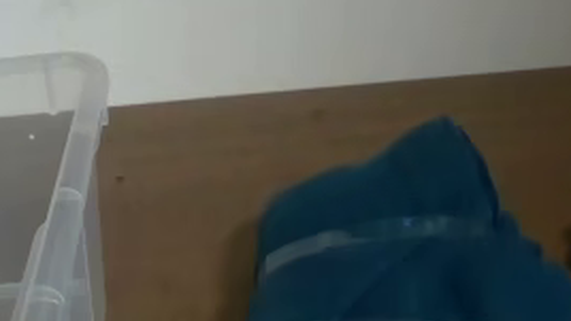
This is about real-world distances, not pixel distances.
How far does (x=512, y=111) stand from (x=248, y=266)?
284 mm

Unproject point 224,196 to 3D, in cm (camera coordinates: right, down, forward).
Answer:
(-4.2, 2.5, 47.3)

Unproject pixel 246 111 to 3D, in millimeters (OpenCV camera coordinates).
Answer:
(-35, -41, 596)

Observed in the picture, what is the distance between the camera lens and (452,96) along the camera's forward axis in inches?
24.15

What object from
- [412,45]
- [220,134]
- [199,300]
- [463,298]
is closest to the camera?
[463,298]

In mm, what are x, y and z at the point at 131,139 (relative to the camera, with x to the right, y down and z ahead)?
(-126, -18, 552)

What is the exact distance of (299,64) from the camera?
24.72 inches

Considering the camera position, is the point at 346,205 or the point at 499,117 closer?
the point at 346,205

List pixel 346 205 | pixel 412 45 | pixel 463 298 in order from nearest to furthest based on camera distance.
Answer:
pixel 463 298 → pixel 346 205 → pixel 412 45

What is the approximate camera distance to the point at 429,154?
1.178ft

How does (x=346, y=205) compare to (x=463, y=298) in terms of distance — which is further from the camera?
(x=346, y=205)

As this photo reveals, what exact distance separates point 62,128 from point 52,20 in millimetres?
278

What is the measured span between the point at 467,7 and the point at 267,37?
0.17 m

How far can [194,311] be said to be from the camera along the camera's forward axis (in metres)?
0.37

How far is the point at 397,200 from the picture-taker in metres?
0.34

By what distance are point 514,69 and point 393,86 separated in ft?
0.35

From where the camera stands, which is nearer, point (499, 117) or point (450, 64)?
point (499, 117)

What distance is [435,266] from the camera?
311 millimetres

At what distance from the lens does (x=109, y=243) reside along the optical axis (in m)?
0.42

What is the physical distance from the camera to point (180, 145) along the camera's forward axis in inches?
21.25

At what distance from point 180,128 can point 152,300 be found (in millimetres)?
219

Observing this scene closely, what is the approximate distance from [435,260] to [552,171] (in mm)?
221

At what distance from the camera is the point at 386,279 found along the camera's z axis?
30.5cm
